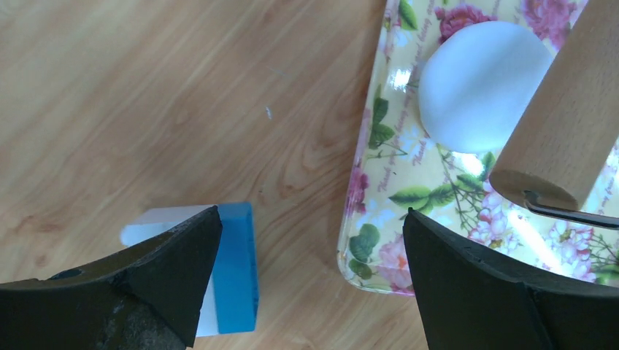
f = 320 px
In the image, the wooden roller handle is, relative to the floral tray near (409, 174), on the right.
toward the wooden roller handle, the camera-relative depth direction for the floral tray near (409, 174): closer
